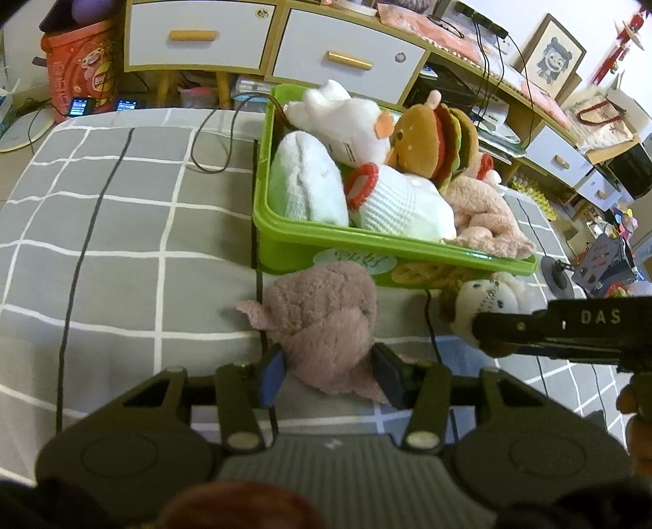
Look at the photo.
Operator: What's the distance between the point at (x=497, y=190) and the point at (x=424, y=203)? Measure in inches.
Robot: 4.5 inches.
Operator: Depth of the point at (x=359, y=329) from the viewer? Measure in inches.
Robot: 5.5 inches.
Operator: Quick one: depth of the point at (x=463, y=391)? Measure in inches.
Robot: 3.3 inches.
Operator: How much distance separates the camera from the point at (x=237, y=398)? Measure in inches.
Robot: 3.0 inches.
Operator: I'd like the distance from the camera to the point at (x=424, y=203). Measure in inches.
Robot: 8.7 inches.
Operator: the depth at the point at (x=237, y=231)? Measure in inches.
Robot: 9.1 inches.
